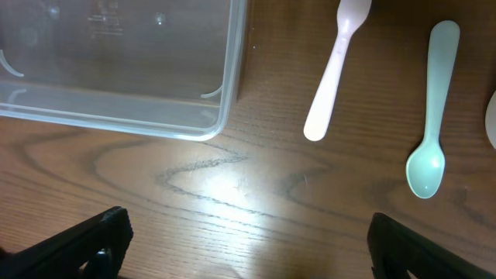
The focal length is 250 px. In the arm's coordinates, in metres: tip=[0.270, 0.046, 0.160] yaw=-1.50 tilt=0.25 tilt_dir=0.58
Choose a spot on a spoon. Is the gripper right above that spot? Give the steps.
Spoon: pixel (426, 163)
Where the gripper would land: (267, 138)
Gap right in the image ≈ 0.152 m
Gap up in the image ≈ -0.018 m
Image right, in the arm's axes = (cos(yaw), sin(yaw)) = (cos(-1.50), sin(-1.50)) = (0.071, -0.997)
Image up, in the arm's axes = (-sin(yaw), cos(yaw)) = (0.997, 0.071)
Move = gap right × image right + gap up × image up = 0.152 × (0.071, -0.997) + (-0.018) × (0.997, 0.071) = (-0.007, -0.153) m
Target = tip + move = (0.270, 0.046) + (-0.007, -0.153) = (0.263, -0.107) m
Length of the move = √((-0.007)² + (-0.153)²) = 0.153 m
Lined up (within 0.02 m)? 0.153 ≥ 0.02, so no
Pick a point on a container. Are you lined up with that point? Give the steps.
Container: pixel (118, 65)
Where the gripper would land: (267, 138)
Gap right in the image ≈ -0.159 m
Gap up in the image ≈ 0.074 m
Image right, in the arm's axes = (cos(yaw), sin(yaw)) = (cos(-1.50), sin(-1.50)) = (0.071, -0.997)
Image up, in the arm's axes = (-sin(yaw), cos(yaw)) = (0.997, 0.071)
Move = gap right × image right + gap up × image up = -0.159 × (0.071, -0.997) + 0.074 × (0.997, 0.071) = (0.062, 0.164) m
Target = tip + move = (0.270, 0.046) + (0.062, 0.164) = (0.332, 0.210) m
Length of the move = √(0.062² + 0.164²) = 0.175 m
Lined up (within 0.02 m)? 0.175 ≥ 0.02, so no
